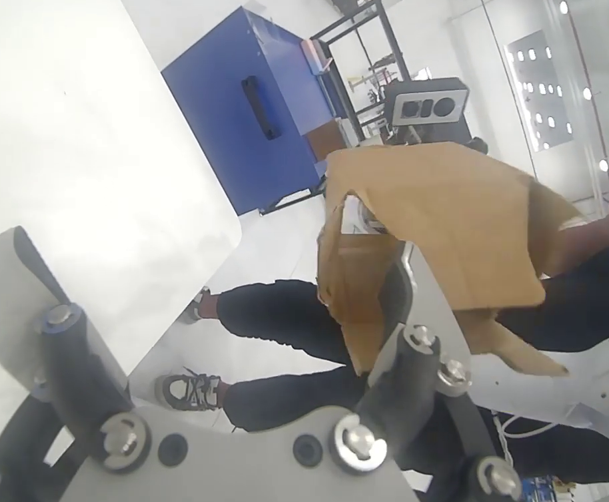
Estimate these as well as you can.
how far away is point 18,155 from the camera in this shot
28.5cm

Estimate depth: point 112,432.
5.5cm

Tell me how far into the scene point 82,158 sits, measured from the camera.
35.7cm

Which is at a greater distance from the camera, point 281,226 or point 312,26?
Point 312,26

How far from point 82,158 is point 18,155?
7.8cm

